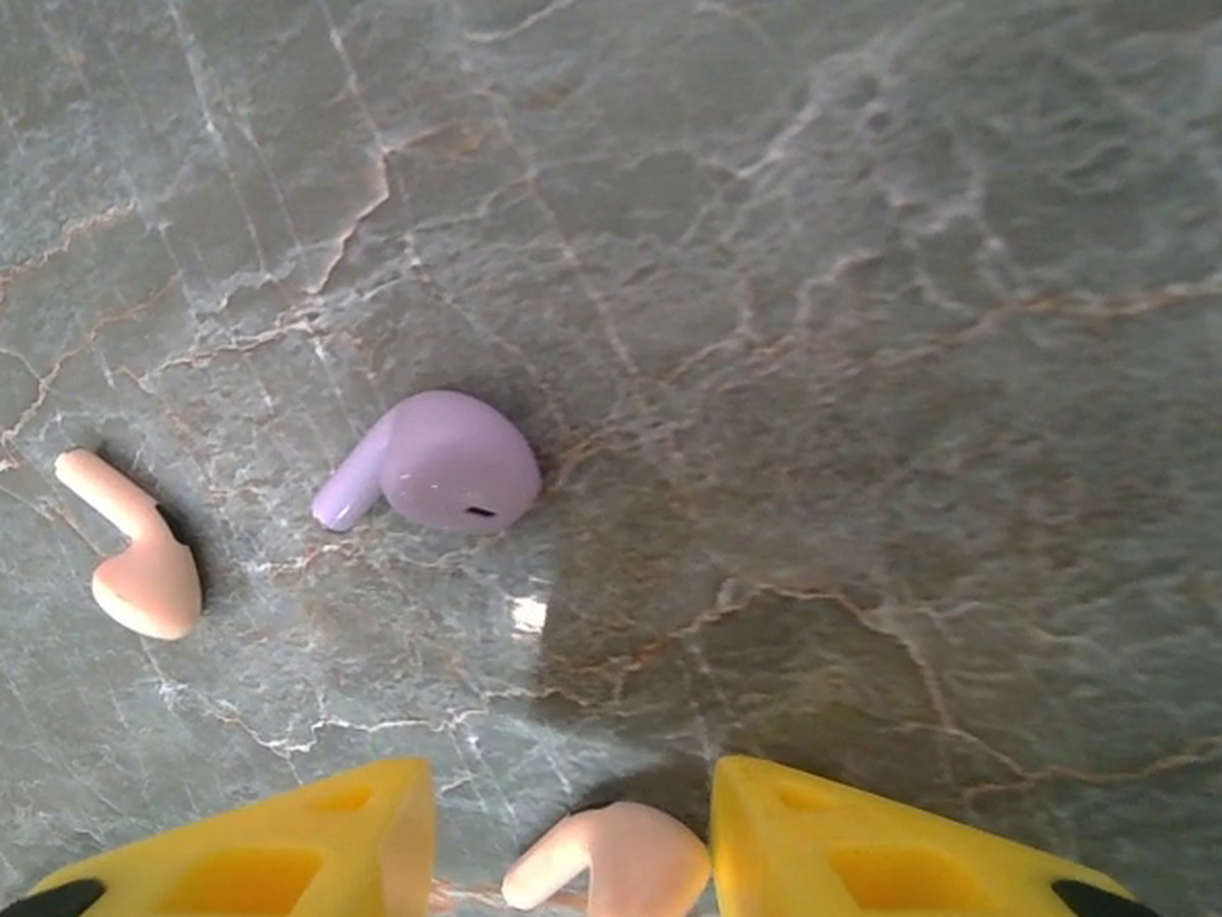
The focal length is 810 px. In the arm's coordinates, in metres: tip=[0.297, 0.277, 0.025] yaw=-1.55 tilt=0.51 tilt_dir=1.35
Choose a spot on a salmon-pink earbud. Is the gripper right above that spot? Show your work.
Salmon-pink earbud: pixel (614, 878)
Going straight down, the gripper lands at: (599, 758)
Offset right in the image ≈ 0.007 m
Offset up in the image ≈ -0.009 m
Image right, in the arm's axes = (cos(yaw), sin(yaw)) = (cos(-1.55), sin(-1.55)) = (0.021, -1.000)
Image up, in the arm's axes = (-sin(yaw), cos(yaw)) = (1.000, 0.021)
Move = offset right · image right + offset up · image up = 0.007 · (0.021, -1.000) + (-0.009) · (1.000, 0.021) = (-0.009, -0.007) m
Target = tip + move = (0.297, 0.277) + (-0.009, -0.007) = (0.288, 0.270) m
Distance to move = √((-0.009)² + (-0.007)²) = 0.011 m
Lined up (within 0.02 m)? 0.011 < 0.02, so yes
